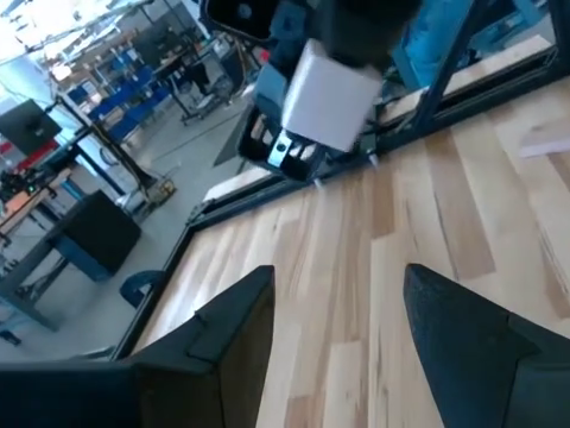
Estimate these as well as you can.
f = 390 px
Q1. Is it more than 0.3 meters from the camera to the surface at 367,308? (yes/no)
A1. Yes

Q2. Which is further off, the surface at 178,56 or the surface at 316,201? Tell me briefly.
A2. That would be the surface at 178,56.

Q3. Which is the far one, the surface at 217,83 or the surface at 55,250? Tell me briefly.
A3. the surface at 217,83

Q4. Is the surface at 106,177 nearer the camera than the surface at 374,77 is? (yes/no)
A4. No

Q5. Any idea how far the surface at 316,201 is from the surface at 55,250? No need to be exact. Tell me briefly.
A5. Somewhere around 3.8 meters.

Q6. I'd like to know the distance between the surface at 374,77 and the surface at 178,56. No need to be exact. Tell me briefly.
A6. Looks like 6.2 meters.

